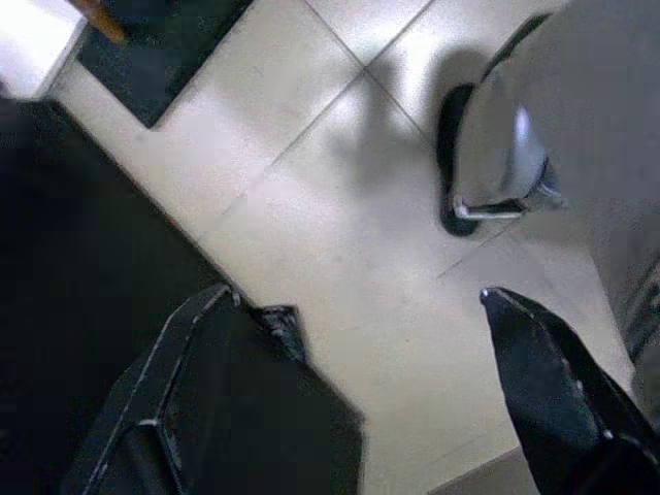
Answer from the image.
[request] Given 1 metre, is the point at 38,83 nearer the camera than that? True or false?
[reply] True.
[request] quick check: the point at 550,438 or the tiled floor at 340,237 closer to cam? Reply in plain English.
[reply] It looks like the point at 550,438 is nearer.
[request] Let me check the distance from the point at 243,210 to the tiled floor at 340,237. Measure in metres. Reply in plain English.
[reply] Roughly 0.156 metres in a straight line.
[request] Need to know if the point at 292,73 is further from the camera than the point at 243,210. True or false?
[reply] False.
